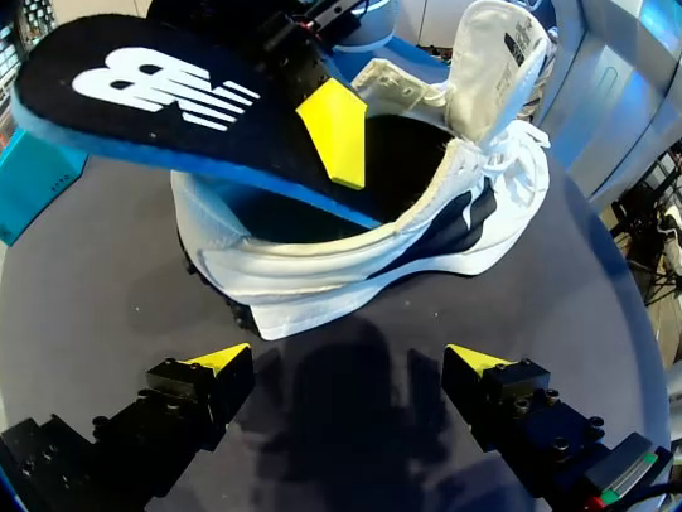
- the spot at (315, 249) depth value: 10.1 cm
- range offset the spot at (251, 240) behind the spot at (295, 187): 2.2 cm
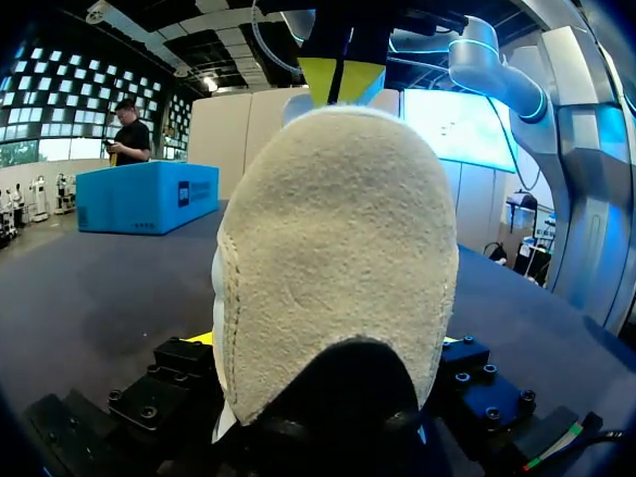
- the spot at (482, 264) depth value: 33.3 cm
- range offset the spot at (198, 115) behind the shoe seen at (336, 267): 217.8 cm
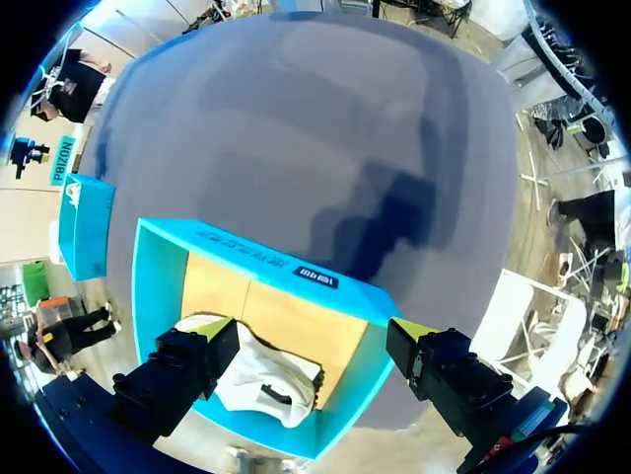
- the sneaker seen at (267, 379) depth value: 25.3 cm
